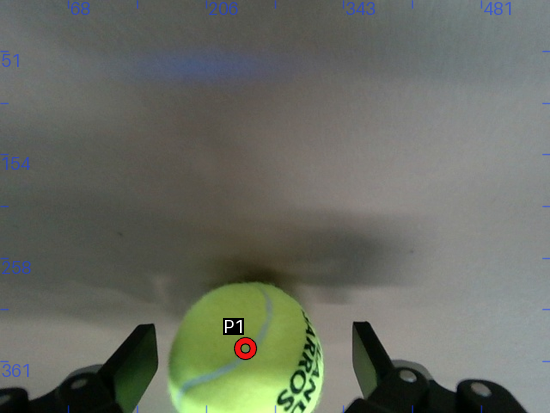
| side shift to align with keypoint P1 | left: 1mm |
